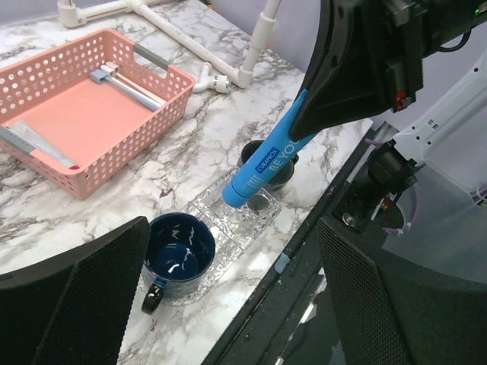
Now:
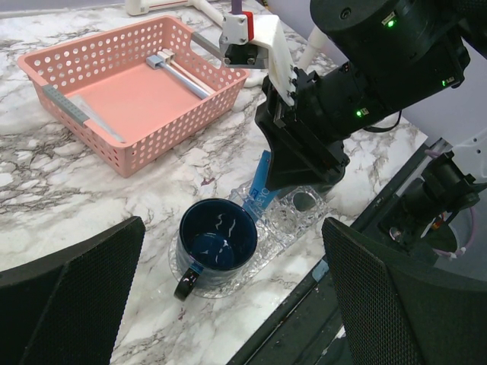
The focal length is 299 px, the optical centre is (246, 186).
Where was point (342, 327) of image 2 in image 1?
[306, 313]
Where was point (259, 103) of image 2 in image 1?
[210, 107]
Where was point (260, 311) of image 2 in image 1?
[228, 310]
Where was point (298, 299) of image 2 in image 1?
[263, 293]
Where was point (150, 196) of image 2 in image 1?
[110, 215]
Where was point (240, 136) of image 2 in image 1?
[193, 143]
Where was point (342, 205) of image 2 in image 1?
[298, 198]
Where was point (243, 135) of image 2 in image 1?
[197, 142]
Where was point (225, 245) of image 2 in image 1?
[188, 253]
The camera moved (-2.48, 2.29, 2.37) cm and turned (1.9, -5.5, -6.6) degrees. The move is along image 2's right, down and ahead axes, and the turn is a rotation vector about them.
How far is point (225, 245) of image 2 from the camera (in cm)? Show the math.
Same point in image 1: (188, 253)
Lens distortion: small
Without the rotation = (188, 253) rotated by (-1.9, 5.5, 6.6) degrees = (209, 257)
Parallax in x = 209 − 225 = -16 px
Pixels from centre = 209 − 246 = -37 px
Depth = (focal length × move right − pixels from centre × move ahead) / parallax = (299 × (-2.48) − (-37) × 2.37) / (-16) = (-741.52 − (-87.69)) / (-16) = -653.83 / (-16) = 40.9 cm
